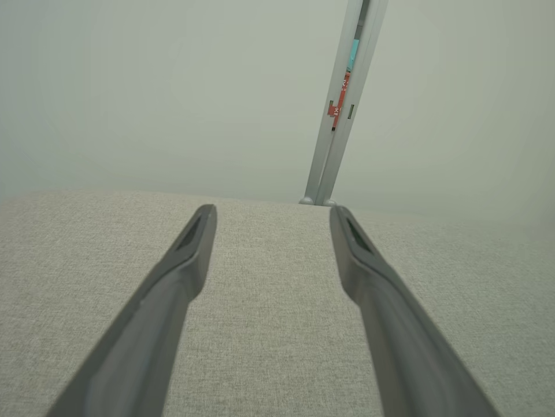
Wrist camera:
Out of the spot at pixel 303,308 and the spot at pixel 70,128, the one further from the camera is the spot at pixel 70,128.
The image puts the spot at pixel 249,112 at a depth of 66 cm.
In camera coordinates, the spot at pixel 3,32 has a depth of 52 cm.
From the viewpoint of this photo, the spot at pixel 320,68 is 64 cm away.
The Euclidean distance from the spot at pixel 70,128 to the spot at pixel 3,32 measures 23 cm.
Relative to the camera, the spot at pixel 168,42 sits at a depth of 57 cm.
